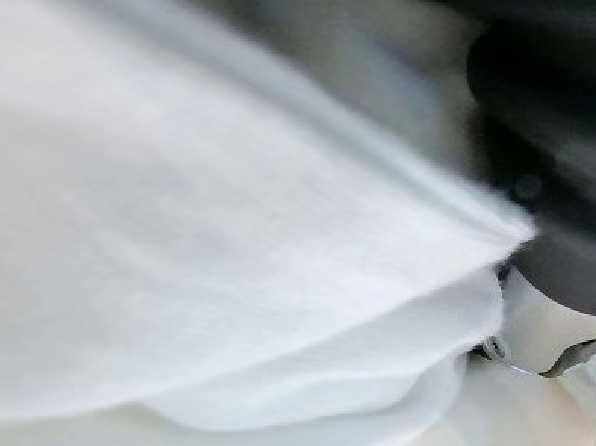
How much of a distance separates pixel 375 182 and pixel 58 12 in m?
0.049

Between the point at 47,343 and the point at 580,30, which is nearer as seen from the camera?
the point at 580,30

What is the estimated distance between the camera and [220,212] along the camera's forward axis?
0.078 metres

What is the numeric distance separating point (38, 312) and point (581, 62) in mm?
101

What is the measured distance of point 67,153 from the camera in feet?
0.245

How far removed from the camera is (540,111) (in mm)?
72

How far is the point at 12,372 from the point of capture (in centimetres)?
10.0

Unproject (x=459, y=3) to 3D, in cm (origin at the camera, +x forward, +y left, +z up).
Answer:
(7.2, -2.5, 3.3)

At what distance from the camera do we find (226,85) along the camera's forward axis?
0.070 meters

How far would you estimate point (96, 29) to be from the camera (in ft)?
0.235

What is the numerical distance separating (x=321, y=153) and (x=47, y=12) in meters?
0.040

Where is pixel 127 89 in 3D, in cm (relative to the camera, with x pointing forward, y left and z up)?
(7.2, 2.3, 1.8)

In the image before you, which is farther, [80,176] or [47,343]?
[47,343]

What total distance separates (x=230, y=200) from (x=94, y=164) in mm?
20

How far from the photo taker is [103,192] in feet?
0.250

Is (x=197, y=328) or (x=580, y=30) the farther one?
(x=197, y=328)

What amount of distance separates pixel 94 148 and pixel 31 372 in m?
0.052

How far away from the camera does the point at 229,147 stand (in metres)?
0.074

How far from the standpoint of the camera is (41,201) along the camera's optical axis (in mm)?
76

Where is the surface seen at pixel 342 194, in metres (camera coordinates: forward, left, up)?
(0.075, -0.007, 0.005)

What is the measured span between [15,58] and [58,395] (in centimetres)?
6.3
